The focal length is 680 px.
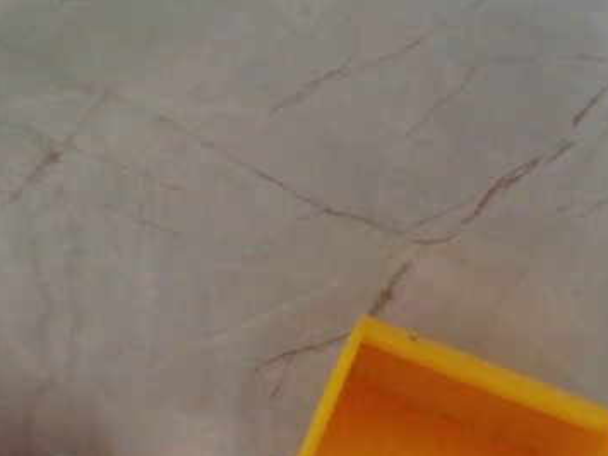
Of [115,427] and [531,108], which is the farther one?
[115,427]

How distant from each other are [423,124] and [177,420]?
0.06 meters

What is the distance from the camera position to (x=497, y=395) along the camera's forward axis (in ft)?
0.25

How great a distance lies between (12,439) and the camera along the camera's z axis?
120 millimetres

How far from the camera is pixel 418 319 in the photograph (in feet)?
0.32

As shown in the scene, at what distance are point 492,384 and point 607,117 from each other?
1.50 inches

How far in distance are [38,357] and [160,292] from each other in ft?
0.09

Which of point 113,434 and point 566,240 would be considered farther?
point 113,434

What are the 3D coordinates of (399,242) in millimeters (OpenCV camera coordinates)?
(14, 2, 95)

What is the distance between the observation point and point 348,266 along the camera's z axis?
9.7 cm

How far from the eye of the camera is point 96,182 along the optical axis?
0.343 ft

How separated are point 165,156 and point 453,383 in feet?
0.17

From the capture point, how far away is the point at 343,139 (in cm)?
9.3

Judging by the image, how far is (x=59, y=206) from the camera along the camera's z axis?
10.7cm

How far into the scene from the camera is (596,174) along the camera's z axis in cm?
8.6

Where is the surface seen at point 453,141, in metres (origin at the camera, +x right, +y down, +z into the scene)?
(0.020, -0.012, 0.089)

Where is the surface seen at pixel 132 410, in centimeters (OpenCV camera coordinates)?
(-2.8, 3.0, 11.3)

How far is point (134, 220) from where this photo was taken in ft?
0.34

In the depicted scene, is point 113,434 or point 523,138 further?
point 113,434
